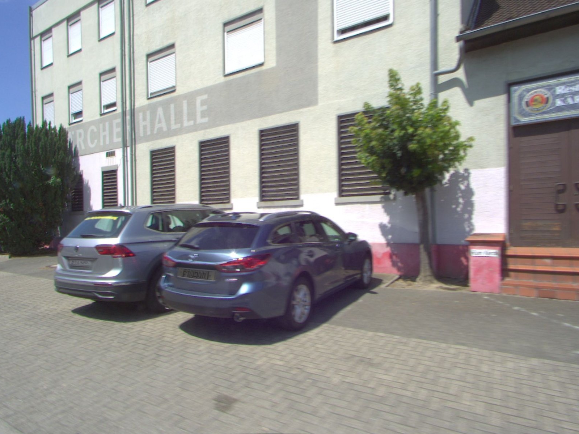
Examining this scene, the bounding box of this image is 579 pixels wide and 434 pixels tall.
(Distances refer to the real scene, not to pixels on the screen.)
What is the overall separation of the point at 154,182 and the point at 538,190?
1129cm

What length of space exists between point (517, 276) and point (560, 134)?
9.50 feet

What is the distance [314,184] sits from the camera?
374 inches

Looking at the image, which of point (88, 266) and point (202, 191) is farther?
point (202, 191)

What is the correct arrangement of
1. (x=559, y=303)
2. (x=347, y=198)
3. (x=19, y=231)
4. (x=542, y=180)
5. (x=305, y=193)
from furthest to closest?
1. (x=19, y=231)
2. (x=305, y=193)
3. (x=347, y=198)
4. (x=542, y=180)
5. (x=559, y=303)

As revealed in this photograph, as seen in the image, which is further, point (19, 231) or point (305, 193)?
point (19, 231)

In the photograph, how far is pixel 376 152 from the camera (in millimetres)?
6798

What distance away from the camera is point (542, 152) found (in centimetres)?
717

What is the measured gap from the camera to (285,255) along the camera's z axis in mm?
4326

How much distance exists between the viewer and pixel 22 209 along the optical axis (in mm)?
13062

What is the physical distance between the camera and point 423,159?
6.54 metres

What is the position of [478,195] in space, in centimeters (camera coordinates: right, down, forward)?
(393, -42, 766)

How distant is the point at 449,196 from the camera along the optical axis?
793 centimetres

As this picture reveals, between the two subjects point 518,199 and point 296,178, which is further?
point 296,178

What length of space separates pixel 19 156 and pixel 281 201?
10.2m

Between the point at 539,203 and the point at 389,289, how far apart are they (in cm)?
334

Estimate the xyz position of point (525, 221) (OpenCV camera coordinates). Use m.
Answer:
(4.66, 0.08, 7.31)

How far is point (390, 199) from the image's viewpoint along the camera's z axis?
848cm

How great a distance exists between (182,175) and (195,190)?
31.1 inches

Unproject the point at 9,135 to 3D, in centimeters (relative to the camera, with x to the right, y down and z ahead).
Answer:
(-1068, -298, 1304)

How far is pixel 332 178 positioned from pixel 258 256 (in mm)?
5613

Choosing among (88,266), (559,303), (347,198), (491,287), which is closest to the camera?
(88,266)

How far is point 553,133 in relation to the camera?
708 centimetres
